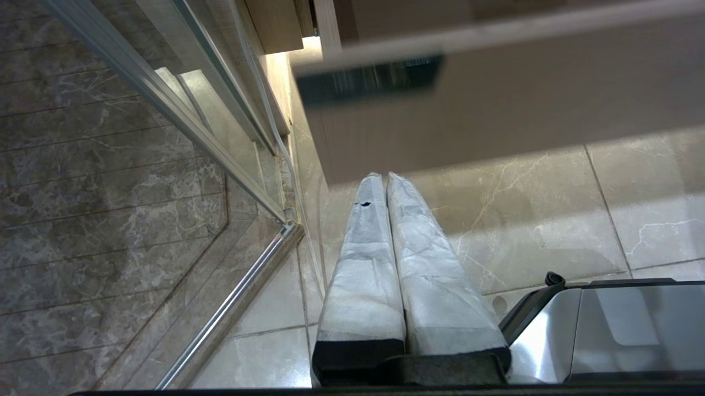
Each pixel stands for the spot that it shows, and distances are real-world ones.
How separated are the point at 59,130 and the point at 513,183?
30.59 inches

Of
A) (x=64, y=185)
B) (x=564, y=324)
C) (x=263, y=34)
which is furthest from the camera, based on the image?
(x=64, y=185)

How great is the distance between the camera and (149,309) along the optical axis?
20.95 inches

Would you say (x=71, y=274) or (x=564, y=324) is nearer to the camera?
(x=564, y=324)

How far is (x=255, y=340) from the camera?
53.5 centimetres

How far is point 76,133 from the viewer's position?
0.613m

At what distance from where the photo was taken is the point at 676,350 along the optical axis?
32.9 centimetres

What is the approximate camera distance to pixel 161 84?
0.735 ft

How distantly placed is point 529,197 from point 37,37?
931 millimetres

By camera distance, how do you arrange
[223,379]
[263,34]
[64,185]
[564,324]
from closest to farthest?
[564,324], [263,34], [223,379], [64,185]

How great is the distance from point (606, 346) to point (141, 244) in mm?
615

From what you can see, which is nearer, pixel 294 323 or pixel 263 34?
pixel 263 34

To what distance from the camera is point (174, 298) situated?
1.760 feet

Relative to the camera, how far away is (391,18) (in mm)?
417

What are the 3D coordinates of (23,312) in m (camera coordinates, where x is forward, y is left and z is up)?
(0.539, 0.495, -0.168)

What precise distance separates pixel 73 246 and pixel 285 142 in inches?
14.54

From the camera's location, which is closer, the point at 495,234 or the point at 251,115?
the point at 251,115

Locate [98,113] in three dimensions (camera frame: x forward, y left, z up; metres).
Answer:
(0.624, 0.442, 0.155)

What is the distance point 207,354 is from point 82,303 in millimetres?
209

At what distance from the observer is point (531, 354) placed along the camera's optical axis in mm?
324

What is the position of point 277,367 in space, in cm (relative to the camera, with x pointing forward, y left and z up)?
(52.5, 10.8, -24.5)

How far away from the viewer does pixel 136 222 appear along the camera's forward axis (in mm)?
569

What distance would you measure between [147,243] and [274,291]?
21.3cm
